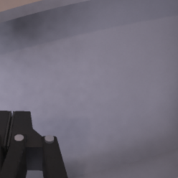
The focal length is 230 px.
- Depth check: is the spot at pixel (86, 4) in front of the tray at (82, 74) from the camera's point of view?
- yep
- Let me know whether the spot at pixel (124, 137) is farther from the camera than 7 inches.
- yep
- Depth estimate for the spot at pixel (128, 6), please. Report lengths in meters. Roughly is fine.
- 0.17 meters
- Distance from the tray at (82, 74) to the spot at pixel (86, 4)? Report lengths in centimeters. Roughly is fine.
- 6 centimeters
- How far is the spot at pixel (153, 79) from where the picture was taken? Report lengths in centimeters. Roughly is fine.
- 21 centimeters
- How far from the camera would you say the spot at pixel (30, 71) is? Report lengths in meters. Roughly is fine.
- 0.18 meters
